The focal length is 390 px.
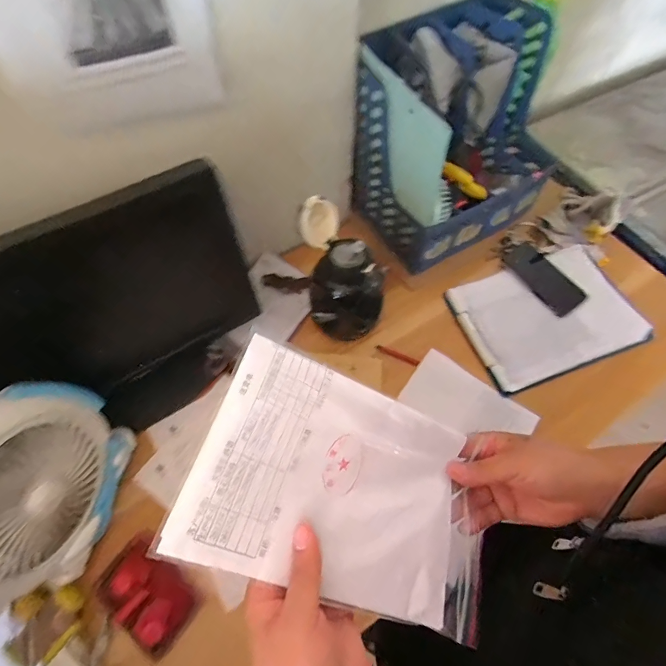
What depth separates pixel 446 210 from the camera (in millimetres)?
638

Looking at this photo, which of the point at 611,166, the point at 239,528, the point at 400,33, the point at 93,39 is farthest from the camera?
the point at 611,166

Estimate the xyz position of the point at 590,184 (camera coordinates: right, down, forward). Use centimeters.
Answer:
(61.3, -35.3, 92.1)

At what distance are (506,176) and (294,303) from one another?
19.90 inches

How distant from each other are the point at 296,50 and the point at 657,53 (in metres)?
1.77

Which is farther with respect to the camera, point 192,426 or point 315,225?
point 192,426

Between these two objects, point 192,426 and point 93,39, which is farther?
point 192,426

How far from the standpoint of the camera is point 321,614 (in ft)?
0.78

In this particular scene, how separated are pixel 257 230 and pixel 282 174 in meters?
0.12

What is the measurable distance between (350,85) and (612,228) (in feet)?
1.94

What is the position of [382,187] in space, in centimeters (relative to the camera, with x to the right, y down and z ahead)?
(8.9, -26.2, 69.9)

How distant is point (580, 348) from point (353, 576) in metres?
0.62

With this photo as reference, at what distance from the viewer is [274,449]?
275 millimetres

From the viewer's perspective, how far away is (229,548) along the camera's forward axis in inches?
9.77

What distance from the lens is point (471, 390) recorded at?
65.6cm

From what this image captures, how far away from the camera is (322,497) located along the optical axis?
287mm

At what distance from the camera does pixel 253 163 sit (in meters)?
0.57

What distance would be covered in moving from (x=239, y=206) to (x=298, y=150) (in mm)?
132

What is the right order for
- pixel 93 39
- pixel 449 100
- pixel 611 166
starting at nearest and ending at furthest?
1. pixel 93 39
2. pixel 449 100
3. pixel 611 166

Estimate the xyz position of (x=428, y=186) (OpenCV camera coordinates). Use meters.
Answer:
(0.150, -0.231, 0.610)

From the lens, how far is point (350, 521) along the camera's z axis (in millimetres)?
292

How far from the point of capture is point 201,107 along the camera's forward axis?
47.4 centimetres

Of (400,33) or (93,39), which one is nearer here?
(93,39)
